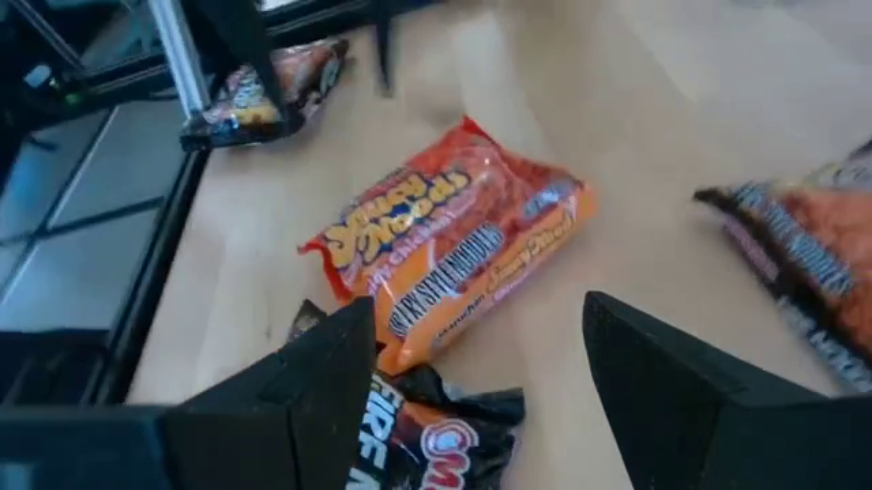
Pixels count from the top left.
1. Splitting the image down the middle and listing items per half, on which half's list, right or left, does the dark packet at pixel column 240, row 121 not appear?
right
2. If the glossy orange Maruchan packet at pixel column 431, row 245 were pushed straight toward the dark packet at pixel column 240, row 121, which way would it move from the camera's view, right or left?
left
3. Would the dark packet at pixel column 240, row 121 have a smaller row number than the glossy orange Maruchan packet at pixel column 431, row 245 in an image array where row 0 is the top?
yes
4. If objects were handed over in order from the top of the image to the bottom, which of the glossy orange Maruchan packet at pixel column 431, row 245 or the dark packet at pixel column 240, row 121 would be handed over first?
the dark packet
